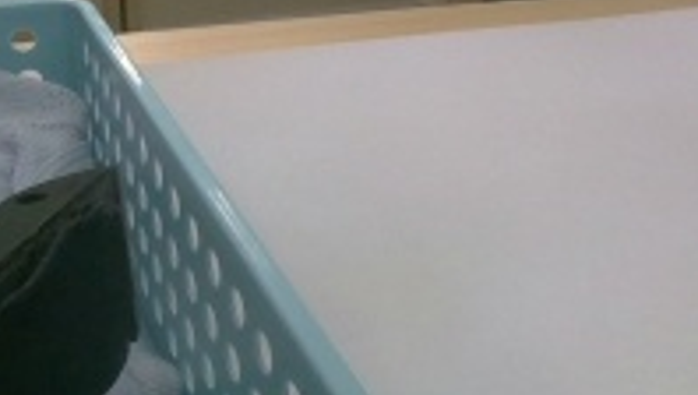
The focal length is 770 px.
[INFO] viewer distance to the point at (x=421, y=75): 45.2 cm
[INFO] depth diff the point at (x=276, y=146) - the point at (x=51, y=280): 29.6 cm
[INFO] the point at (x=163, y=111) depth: 21.4 cm
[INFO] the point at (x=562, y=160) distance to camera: 38.3 cm
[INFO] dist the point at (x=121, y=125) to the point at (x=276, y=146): 13.6 cm
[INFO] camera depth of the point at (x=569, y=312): 28.6 cm
